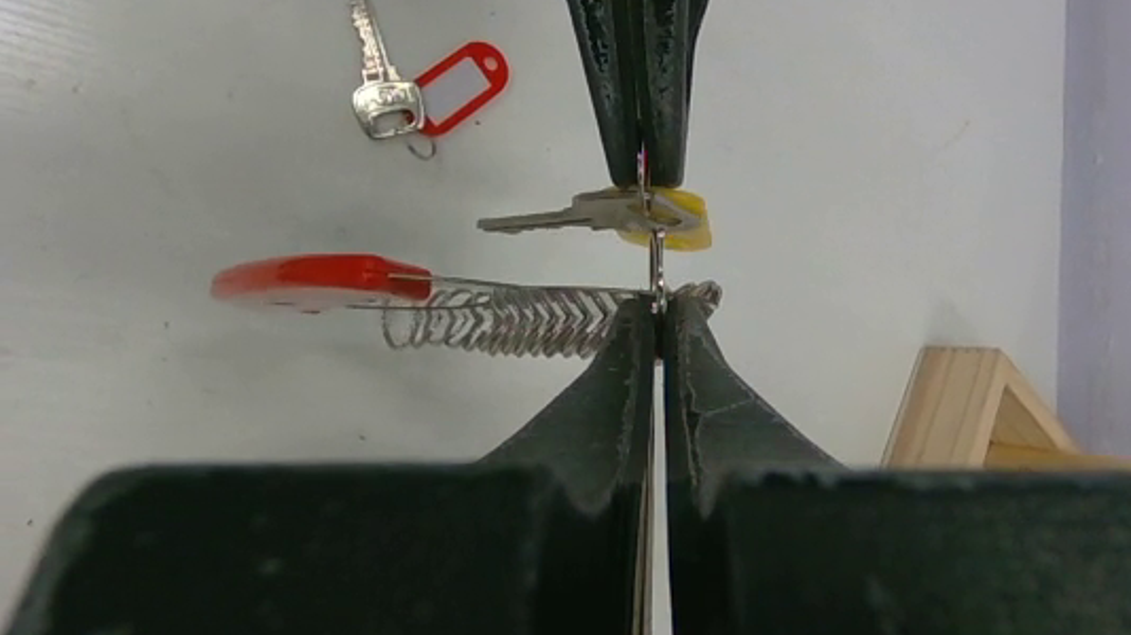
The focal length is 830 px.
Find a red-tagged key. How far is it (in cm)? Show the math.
Location: (469, 79)
Opposite edges: (440, 63), (475, 111)
Apparent span = sqrt((475 - 440)^2 + (111 - 63)^2) = 59 px
True span ≈ 2.2 cm
Distance from the camera = focal length * true span / apparent span = 830 * 2.2 / 59 = 30.9 cm
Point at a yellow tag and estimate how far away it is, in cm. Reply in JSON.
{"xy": [685, 202], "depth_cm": 15.3}
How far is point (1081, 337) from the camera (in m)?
0.635
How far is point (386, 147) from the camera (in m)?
0.293
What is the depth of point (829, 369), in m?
0.446
